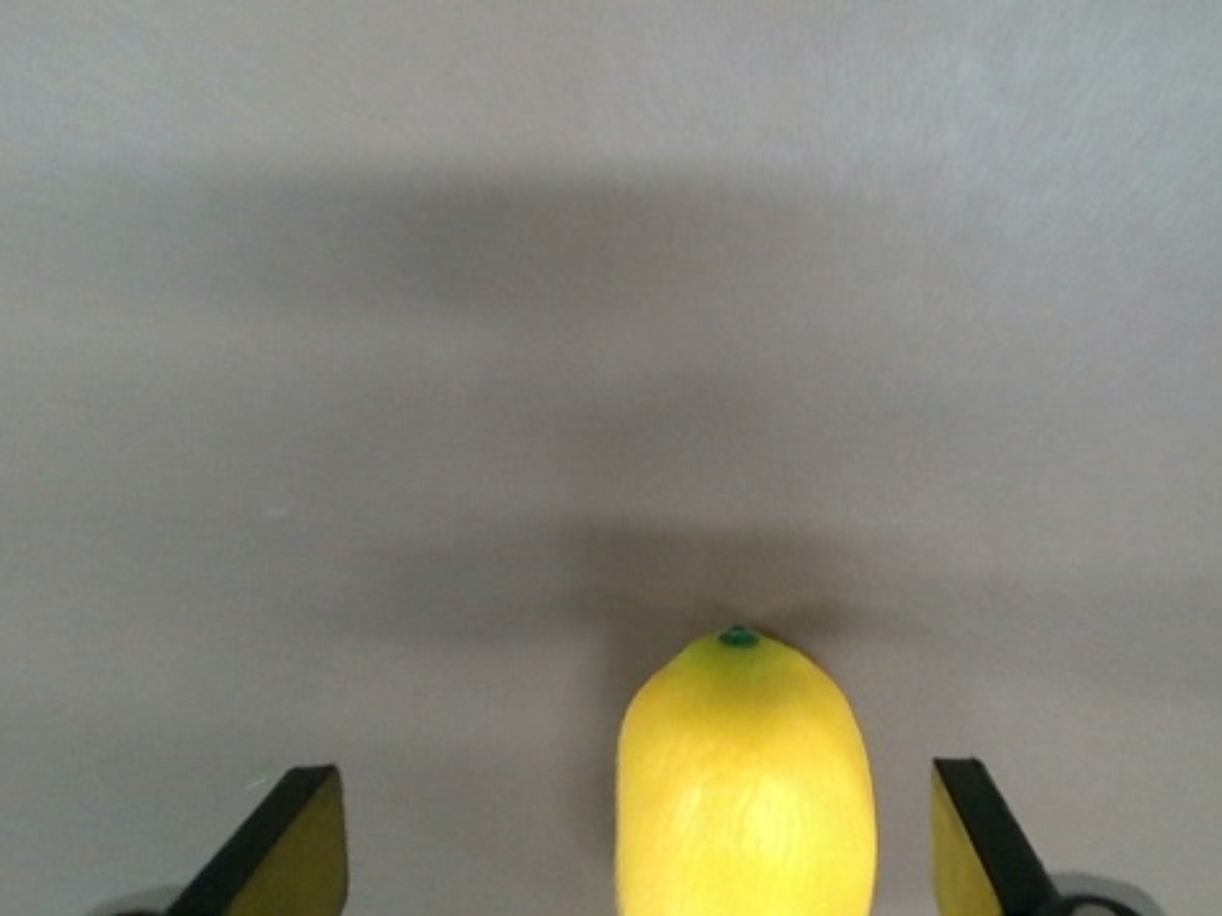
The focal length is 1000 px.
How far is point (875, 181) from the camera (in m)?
0.221
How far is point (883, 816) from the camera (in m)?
0.262
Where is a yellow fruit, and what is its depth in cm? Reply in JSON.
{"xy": [744, 791], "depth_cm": 20.0}
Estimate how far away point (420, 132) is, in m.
0.227
